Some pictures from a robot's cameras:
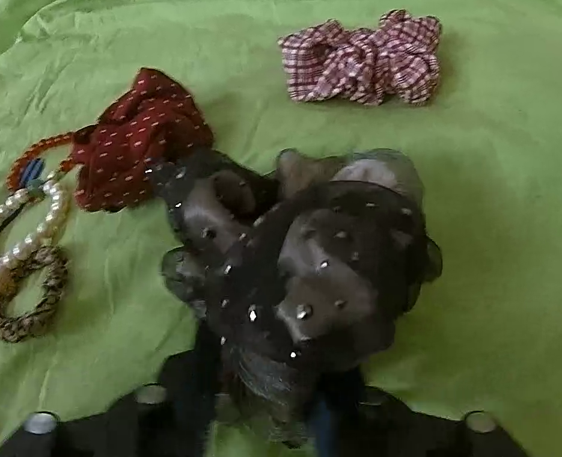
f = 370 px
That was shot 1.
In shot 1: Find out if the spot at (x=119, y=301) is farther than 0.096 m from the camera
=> yes
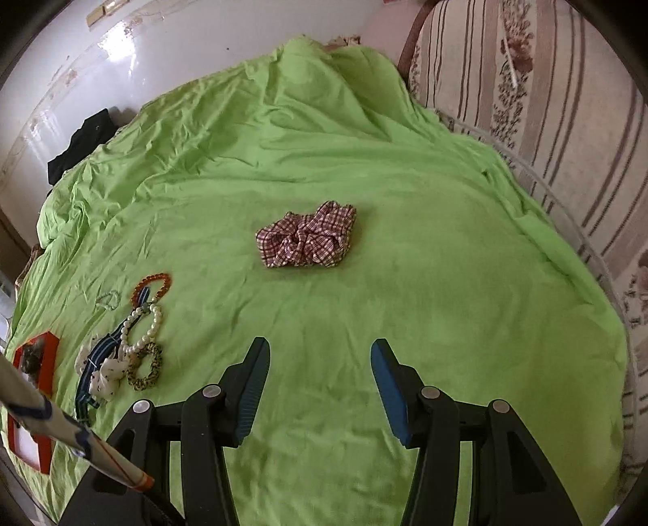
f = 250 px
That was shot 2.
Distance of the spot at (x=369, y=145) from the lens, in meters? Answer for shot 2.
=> 0.288
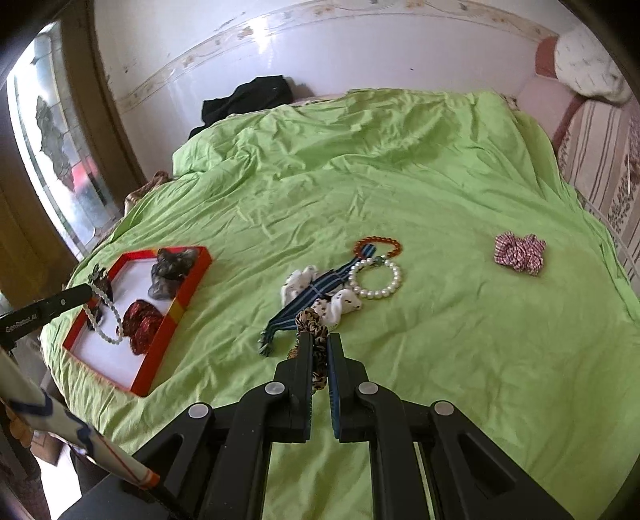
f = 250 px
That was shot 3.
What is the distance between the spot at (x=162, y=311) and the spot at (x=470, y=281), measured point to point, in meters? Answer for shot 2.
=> 0.320
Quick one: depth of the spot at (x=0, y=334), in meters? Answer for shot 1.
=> 0.132
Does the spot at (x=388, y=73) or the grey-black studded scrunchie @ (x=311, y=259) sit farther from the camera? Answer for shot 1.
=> spot at (x=388, y=73)
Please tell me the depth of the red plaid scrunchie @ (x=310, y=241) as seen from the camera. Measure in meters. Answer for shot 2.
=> 0.216
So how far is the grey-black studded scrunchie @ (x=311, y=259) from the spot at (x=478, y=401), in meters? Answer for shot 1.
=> 0.081
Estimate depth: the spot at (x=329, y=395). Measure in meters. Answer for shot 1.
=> 0.079
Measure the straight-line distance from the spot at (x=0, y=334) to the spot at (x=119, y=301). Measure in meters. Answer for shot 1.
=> 0.067
